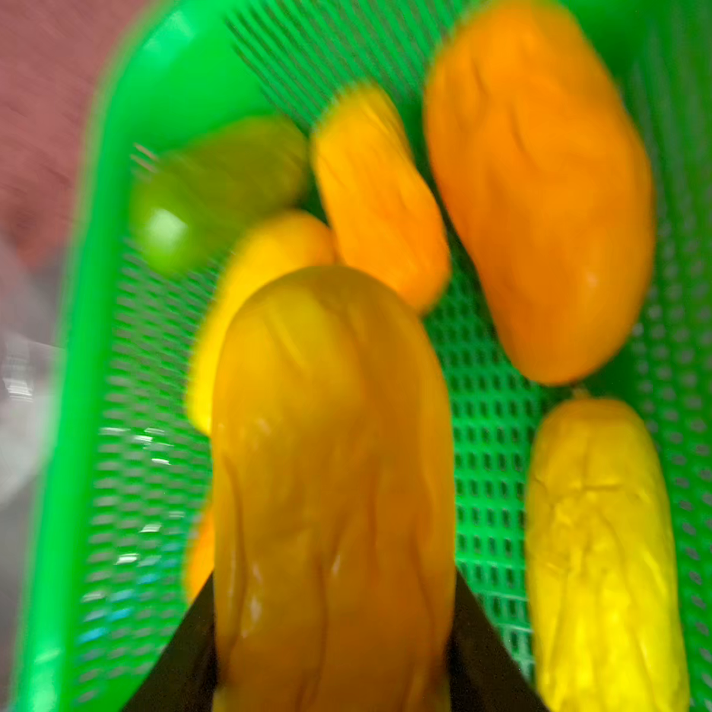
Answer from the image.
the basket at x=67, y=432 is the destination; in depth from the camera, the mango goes farther
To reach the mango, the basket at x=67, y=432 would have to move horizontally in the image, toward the right.
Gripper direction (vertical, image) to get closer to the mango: up.
